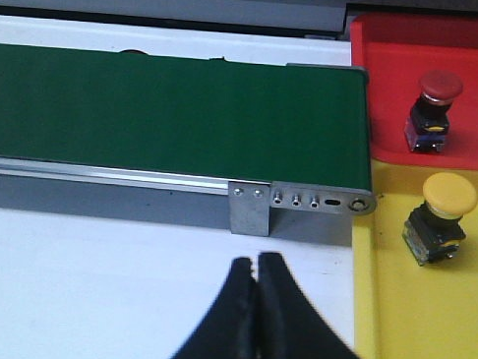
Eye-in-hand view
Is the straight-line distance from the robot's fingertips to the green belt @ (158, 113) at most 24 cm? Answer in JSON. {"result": false}
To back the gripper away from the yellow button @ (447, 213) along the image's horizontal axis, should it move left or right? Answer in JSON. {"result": "left"}
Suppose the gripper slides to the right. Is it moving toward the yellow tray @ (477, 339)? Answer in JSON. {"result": true}
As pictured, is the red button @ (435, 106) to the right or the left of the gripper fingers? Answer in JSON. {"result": "right"}
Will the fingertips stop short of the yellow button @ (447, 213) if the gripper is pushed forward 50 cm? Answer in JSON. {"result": false}
